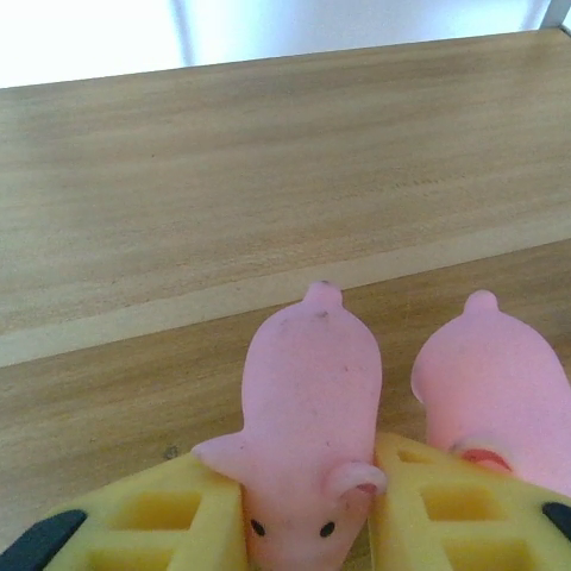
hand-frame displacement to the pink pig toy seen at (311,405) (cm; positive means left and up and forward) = (0, 2, -1)
